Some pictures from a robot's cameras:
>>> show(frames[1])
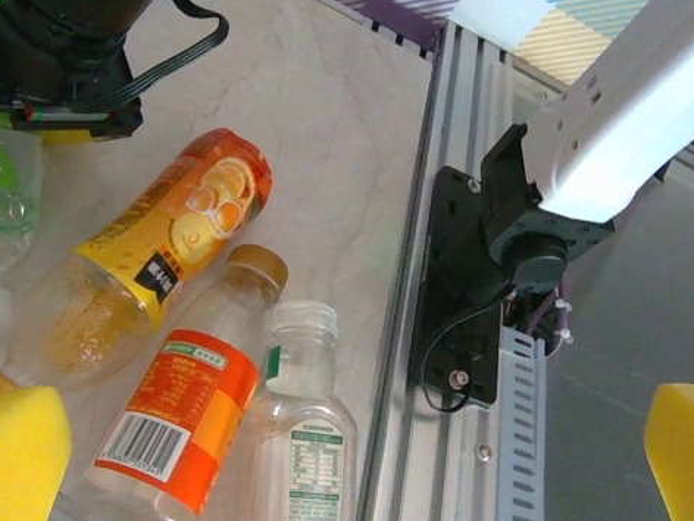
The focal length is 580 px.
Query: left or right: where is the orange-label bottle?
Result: Left.
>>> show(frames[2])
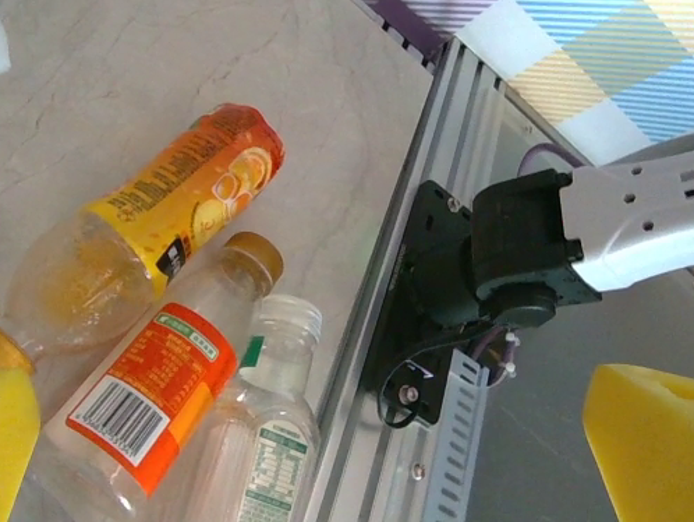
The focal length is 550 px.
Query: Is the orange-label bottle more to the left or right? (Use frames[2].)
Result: Left.
